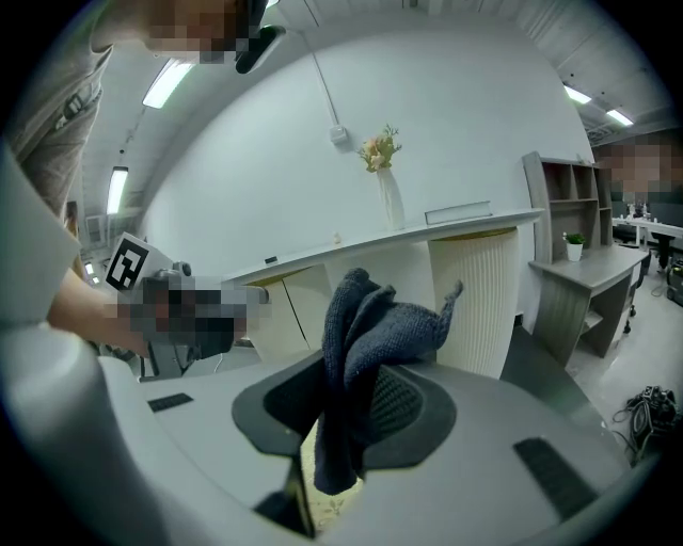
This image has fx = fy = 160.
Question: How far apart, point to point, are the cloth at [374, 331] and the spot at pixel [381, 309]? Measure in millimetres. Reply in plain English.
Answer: Looks like 14 millimeters.

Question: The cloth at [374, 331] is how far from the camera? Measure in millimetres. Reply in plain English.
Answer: Estimated at 93 millimeters.

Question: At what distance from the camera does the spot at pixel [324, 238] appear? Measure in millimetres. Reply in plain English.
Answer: 872 millimeters or so.

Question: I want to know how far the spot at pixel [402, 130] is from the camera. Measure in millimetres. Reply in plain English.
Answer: The depth is 622 millimeters.

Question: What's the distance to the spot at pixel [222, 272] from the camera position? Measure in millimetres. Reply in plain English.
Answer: Its depth is about 1201 millimeters.

